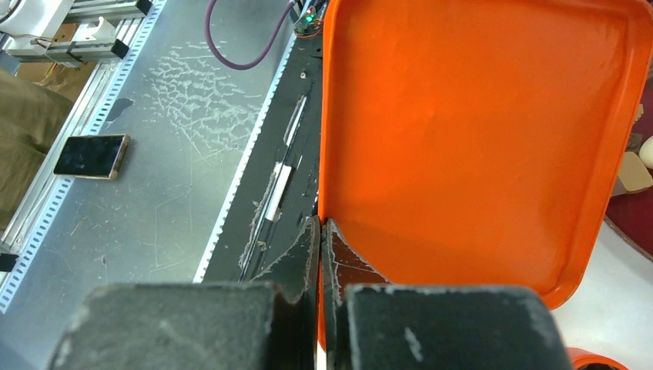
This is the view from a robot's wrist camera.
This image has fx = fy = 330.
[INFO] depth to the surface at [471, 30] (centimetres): 14.0
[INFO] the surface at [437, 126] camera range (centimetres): 15.2
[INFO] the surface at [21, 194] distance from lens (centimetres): 69.4
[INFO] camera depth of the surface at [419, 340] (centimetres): 3.1
